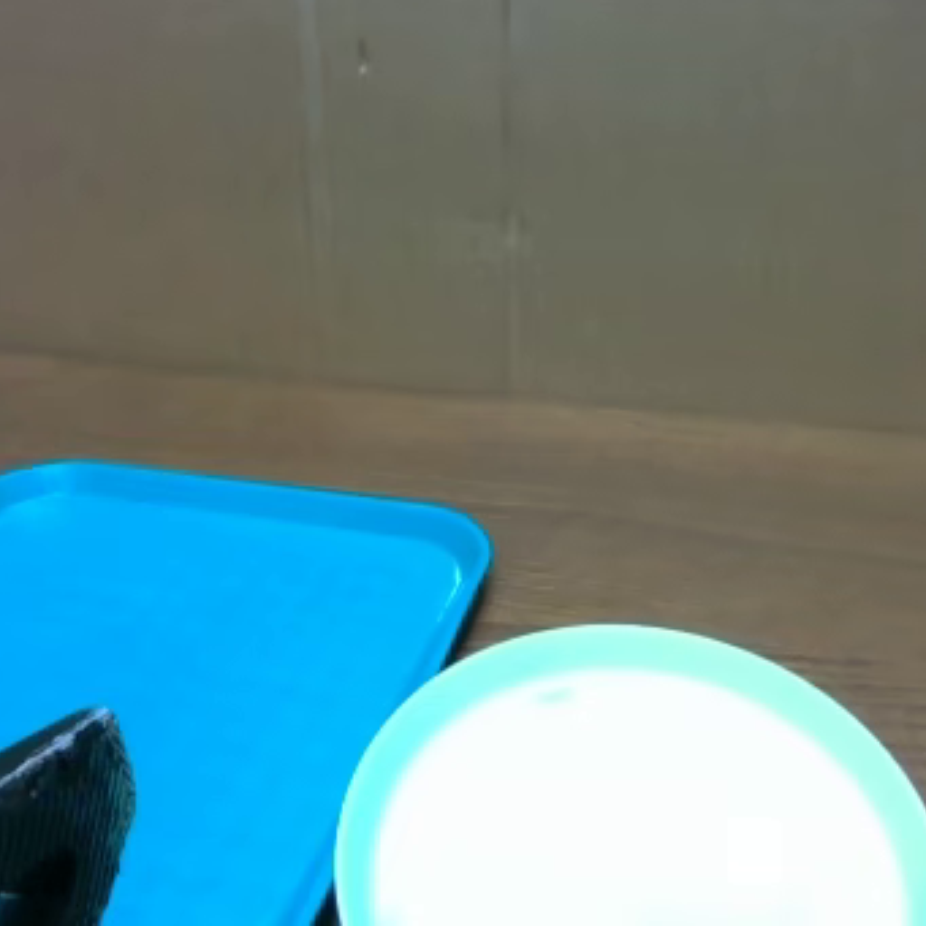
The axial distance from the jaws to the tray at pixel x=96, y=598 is 27.3 cm.
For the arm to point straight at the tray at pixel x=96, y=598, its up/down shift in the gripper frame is 17.3 cm down.
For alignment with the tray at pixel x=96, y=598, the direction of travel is left.
